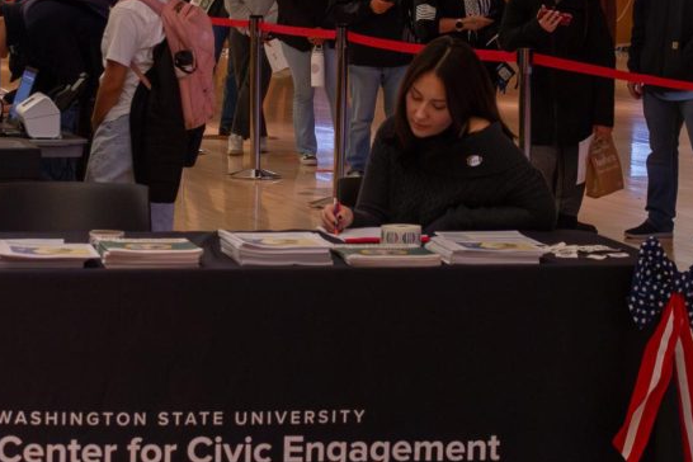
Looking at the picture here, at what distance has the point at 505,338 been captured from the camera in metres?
3.85

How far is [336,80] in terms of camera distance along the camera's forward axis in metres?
9.31

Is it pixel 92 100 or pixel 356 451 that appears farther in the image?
pixel 92 100

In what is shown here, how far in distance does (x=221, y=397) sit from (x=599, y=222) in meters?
5.46

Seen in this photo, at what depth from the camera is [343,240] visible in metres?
4.11

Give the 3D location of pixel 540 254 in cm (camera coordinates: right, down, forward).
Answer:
(41, 5, 391)

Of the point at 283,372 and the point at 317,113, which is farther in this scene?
the point at 317,113

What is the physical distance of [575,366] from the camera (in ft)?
12.7

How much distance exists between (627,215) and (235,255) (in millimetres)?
5619

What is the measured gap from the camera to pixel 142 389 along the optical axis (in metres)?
3.73

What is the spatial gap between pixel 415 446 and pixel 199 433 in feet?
1.50

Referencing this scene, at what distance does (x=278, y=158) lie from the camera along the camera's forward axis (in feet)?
36.8

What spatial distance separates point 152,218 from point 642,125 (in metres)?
8.20

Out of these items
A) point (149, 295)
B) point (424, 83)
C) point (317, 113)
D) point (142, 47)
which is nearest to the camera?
point (149, 295)

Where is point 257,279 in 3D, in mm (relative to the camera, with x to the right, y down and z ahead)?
(-185, 101, 3744)

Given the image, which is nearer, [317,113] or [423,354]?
[423,354]

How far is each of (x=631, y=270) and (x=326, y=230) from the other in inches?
31.4

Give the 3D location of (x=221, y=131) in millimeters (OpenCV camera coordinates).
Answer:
(-825, -657, 11878)

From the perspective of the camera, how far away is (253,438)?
3.79 meters

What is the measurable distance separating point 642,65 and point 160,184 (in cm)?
314

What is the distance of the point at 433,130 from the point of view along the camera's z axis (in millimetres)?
4504

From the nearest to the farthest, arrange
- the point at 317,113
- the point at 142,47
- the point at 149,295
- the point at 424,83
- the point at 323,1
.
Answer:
the point at 149,295 → the point at 424,83 → the point at 142,47 → the point at 323,1 → the point at 317,113

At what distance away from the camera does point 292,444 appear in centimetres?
380
